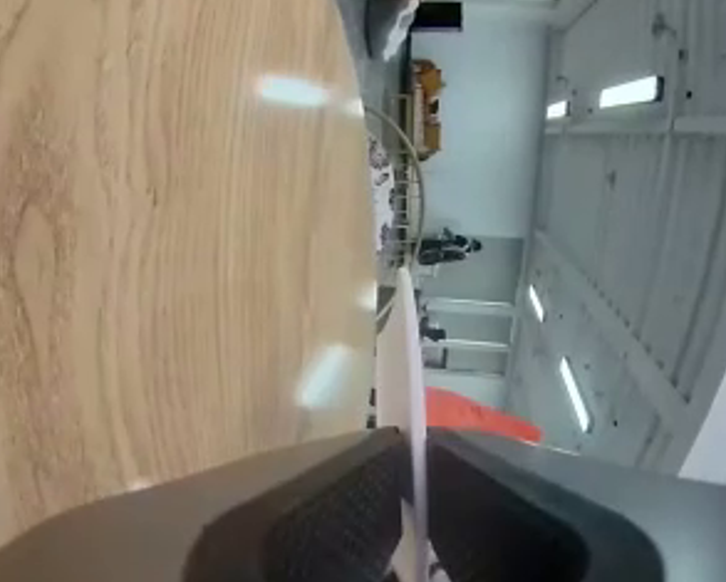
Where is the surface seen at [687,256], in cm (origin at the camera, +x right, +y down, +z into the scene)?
(221.3, -18.7, 200.2)

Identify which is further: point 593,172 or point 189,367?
point 593,172

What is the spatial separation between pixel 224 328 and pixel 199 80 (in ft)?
0.328

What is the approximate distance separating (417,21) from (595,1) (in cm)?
243.0

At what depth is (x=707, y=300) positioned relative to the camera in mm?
1790

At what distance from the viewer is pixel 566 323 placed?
13.915 feet

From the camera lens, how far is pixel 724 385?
1400 millimetres

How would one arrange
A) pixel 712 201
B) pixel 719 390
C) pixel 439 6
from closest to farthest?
pixel 719 390, pixel 712 201, pixel 439 6

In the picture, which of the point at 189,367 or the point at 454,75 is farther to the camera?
the point at 454,75

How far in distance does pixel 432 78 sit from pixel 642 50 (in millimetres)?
3160

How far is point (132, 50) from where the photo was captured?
0.302ft

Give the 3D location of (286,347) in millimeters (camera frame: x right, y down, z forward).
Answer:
(-45, 33, 218)

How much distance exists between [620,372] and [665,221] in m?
1.431

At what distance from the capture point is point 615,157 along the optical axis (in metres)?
3.064

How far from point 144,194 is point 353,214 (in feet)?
0.757

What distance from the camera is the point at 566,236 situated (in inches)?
174.50

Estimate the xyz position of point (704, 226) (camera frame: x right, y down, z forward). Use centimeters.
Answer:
(219.3, -36.7, 180.6)

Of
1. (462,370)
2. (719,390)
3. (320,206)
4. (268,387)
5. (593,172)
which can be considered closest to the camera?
(268,387)

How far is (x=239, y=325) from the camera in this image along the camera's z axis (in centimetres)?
17.0

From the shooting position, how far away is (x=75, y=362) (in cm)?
9.0

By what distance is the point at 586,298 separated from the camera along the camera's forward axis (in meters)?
3.613

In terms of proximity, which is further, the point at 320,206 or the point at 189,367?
the point at 320,206

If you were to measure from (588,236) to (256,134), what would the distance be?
4445mm
